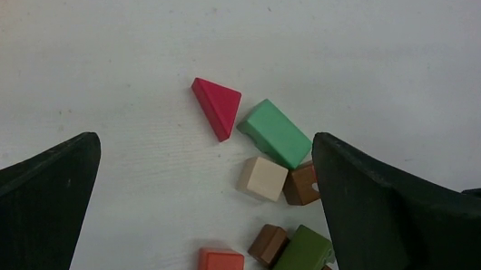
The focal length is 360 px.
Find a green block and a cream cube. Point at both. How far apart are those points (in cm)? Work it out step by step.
Green block: at (273, 132), depth ~ 30.7 cm
Cream cube: at (263, 178), depth ~ 29.3 cm
Difference across the image ~ 3.8 cm
Depth difference = 30.7 - 29.3 = 1.4 cm
Straight-line distance = sqrt(difference across the image**2 + depth difference**2) = sqrt(3.8**2 + 1.4**2) = 4.0 cm
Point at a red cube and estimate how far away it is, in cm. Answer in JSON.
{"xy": [220, 266], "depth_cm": 26.7}
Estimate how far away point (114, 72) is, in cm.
31.4
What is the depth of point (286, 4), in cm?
38.0
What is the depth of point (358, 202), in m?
0.100
